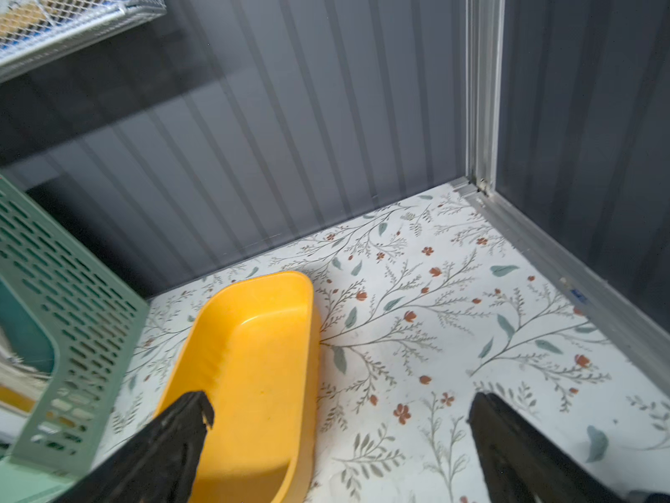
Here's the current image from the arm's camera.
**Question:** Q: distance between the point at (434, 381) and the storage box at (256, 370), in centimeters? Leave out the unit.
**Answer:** 22.1

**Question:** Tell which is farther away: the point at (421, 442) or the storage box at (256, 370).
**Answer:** storage box at (256, 370)

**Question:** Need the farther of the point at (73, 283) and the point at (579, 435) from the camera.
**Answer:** point at (73, 283)

